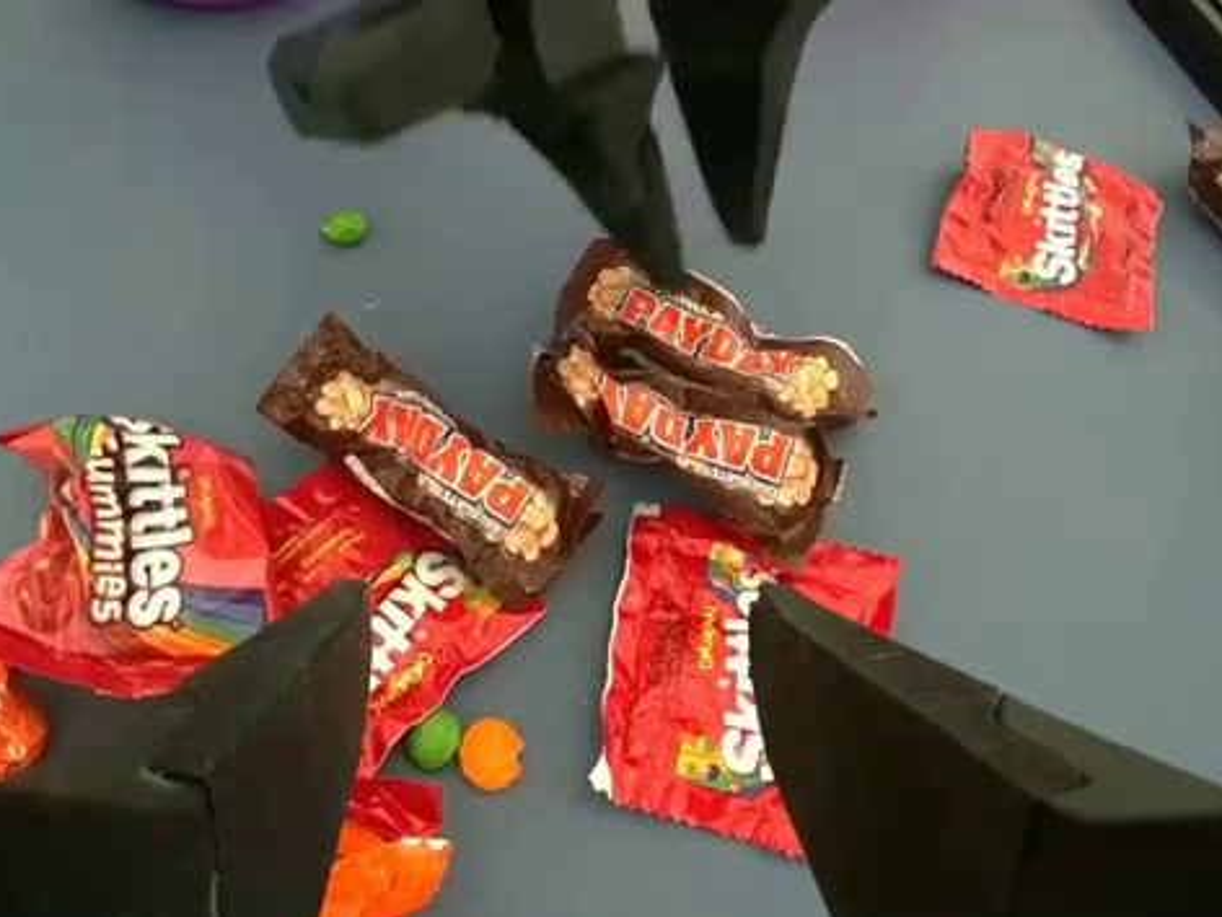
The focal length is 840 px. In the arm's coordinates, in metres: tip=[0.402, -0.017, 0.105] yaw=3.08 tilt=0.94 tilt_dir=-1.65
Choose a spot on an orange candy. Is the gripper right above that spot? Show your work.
Orange candy: at (493, 742)
Where the gripper would land: (523, 794)
Offset right in the picture ≈ -0.008 m
Offset up in the picture ≈ 0.011 m
Picture right, in the arm's axes = (cos(yaw), sin(yaw)) = (cos(3.08), sin(3.08)) = (-0.998, 0.062)
Picture up, in the arm's axes = (-sin(yaw), cos(yaw)) = (-0.062, -0.998)
Move = offset right × picture right + offset up × picture up = -0.008 × (-0.998, 0.062) + 0.011 × (-0.062, -0.998) = (0.007, -0.011) m
Target = tip + move = (0.402, -0.017) + (0.007, -0.011) = (0.409, -0.028) m
Length of the move = √(0.007² + (-0.011)²) = 0.013 m
Lined up (within 0.02 m)? 0.013 < 0.02, so yes
